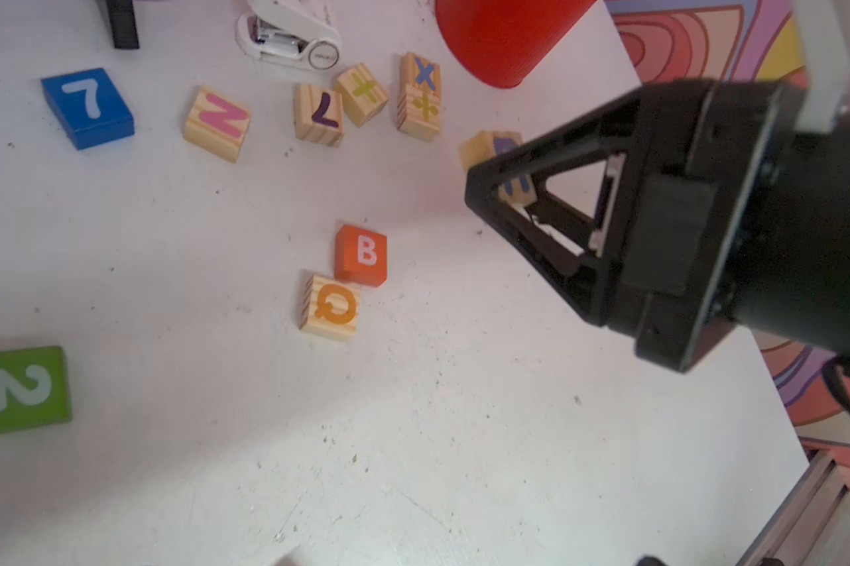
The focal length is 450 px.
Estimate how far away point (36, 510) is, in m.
0.18
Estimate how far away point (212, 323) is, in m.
0.24
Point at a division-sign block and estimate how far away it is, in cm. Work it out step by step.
Position in the image: (219, 119)
Edge pixels: (205, 149), (230, 99)
Span in the image = √((230 - 205)² + (149 - 99)²) = 56 px
True span ≈ 3.1 cm
Depth = focal length × true span / span in the image = 450 × 3.1 / 56 = 24.9 cm
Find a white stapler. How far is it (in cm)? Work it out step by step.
Position in the image: (285, 33)
Edge pixels: (252, 10), (340, 41)
Span in the image = √((340 - 252)² + (41 - 10)²) = 93 px
True span ≈ 5.6 cm
Depth = focal length × true span / span in the image = 450 × 5.6 / 93 = 27.1 cm
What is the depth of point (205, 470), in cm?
21.8
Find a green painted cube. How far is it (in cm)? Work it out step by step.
Position in the image: (20, 378)
Edge pixels: (18, 350), (26, 428)
Span in the image = √((26 - 18)² + (428 - 350)²) = 78 px
True span ≈ 3.0 cm
Depth = focal length × true span / span in the image = 450 × 3.0 / 78 = 17.3 cm
